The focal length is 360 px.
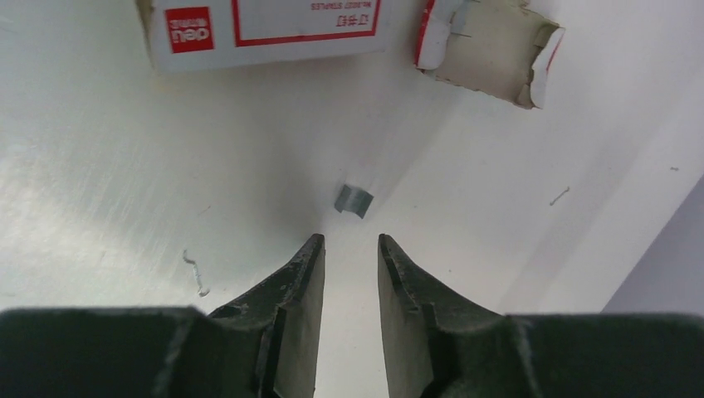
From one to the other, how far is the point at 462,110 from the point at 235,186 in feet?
0.348

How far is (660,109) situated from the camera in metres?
0.286

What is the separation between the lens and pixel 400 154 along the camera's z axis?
155 mm

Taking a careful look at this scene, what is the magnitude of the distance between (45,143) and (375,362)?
0.198 meters

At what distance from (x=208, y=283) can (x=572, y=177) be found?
0.246 meters

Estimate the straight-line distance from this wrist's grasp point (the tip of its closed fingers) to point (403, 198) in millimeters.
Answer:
35

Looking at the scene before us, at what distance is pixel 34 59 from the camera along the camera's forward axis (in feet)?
0.266

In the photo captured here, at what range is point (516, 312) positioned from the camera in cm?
30.9

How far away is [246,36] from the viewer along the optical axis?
89mm

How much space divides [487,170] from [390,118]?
0.079 m

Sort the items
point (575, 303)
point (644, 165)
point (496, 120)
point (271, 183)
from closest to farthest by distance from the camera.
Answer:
1. point (271, 183)
2. point (496, 120)
3. point (644, 165)
4. point (575, 303)

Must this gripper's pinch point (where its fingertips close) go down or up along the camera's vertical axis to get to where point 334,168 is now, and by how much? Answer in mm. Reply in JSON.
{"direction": "up", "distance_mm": 29}

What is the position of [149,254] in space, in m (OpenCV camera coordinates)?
(-0.067, 0.018, 0.115)

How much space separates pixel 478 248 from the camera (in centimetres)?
22.6

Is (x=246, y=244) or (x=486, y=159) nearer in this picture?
(x=246, y=244)

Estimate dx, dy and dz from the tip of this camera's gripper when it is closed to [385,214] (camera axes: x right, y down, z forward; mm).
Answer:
(16, -10, 17)

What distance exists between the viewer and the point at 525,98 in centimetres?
17.0

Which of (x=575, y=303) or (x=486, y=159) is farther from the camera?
(x=575, y=303)

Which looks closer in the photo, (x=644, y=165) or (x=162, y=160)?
(x=162, y=160)

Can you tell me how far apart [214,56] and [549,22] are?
14.7cm

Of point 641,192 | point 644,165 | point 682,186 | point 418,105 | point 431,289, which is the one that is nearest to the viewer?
point 431,289

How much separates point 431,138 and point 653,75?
21.0cm

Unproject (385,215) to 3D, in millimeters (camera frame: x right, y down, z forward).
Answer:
(14, 7, 167)

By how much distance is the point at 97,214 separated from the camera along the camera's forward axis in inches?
4.01

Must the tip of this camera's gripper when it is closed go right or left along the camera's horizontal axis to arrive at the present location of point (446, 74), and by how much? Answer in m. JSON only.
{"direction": "right", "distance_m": 0.039}

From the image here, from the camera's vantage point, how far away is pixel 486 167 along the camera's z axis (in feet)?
0.634

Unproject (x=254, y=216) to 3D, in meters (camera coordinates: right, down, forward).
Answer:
(-0.037, 0.006, 0.130)
